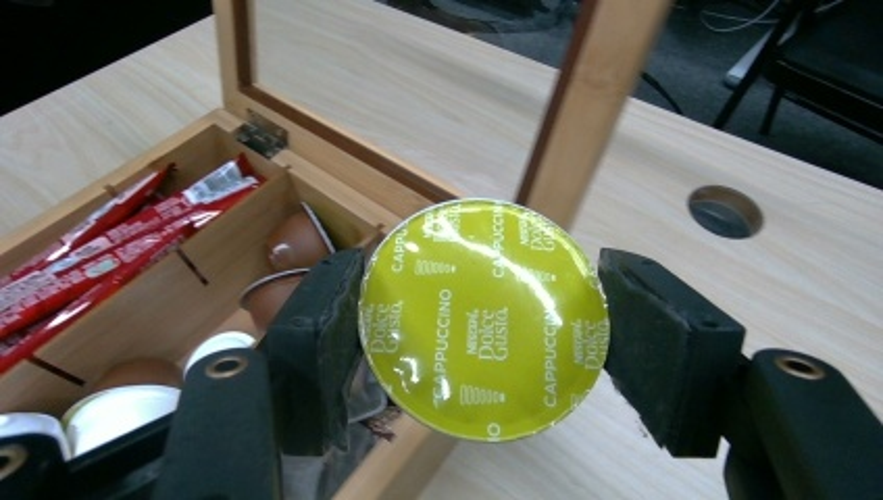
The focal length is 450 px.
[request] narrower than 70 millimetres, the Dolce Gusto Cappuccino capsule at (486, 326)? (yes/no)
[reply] Yes.
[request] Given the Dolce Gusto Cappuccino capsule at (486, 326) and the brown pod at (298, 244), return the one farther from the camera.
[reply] brown pod
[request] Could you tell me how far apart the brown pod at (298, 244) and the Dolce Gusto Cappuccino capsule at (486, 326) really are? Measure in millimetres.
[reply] 178
